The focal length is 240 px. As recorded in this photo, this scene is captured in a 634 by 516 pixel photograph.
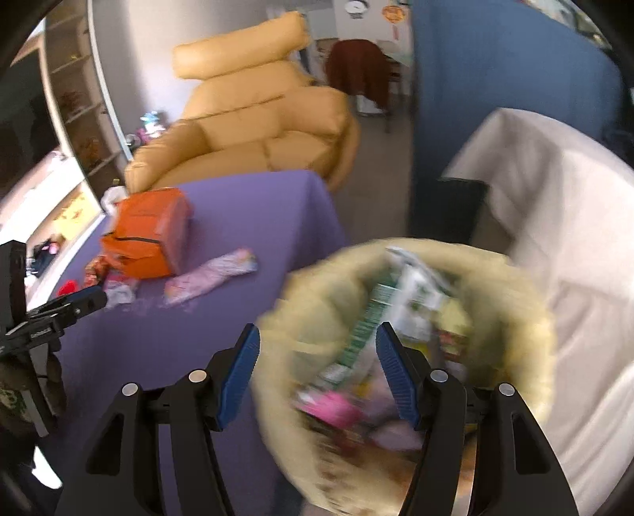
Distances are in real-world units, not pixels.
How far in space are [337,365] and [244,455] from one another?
0.108 meters

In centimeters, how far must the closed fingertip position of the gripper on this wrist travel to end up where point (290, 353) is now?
6.5

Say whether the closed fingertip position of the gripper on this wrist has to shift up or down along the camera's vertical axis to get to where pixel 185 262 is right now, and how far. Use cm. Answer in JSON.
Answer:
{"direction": "up", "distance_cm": 4.3}

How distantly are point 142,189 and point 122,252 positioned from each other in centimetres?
48.0

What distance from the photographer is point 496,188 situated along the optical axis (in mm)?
302

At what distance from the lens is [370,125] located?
7.216 feet

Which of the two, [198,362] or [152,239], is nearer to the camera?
[198,362]

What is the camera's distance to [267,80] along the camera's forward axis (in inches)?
31.76

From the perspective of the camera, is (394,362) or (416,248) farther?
(416,248)

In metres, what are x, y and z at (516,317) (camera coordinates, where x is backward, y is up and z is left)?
(-0.141, -0.038, -0.155)

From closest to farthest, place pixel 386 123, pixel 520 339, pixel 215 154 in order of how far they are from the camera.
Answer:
1. pixel 520 339
2. pixel 215 154
3. pixel 386 123

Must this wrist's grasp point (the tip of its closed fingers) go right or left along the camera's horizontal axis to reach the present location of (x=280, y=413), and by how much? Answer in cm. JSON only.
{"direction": "left", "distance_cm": 2.8}

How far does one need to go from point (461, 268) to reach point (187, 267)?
311 mm

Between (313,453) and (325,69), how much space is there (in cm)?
221.9

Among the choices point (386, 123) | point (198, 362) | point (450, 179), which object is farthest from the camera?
point (386, 123)

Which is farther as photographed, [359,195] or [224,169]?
[359,195]

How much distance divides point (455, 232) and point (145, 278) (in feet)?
2.182

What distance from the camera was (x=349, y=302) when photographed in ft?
0.732

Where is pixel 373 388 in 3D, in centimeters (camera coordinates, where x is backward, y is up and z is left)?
(-15.3, -8.4, -3.8)

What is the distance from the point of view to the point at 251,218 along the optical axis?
0.336m

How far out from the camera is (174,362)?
198mm

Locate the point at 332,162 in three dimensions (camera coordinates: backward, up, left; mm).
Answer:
(-583, 268, -37)

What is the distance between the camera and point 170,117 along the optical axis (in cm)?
185.8

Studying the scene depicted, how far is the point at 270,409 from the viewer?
0.156 metres

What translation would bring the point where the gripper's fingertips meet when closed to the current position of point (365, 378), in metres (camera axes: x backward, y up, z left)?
(-0.038, -0.046, -0.035)

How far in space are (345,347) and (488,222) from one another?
0.410 metres

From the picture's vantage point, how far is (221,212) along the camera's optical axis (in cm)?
35.9
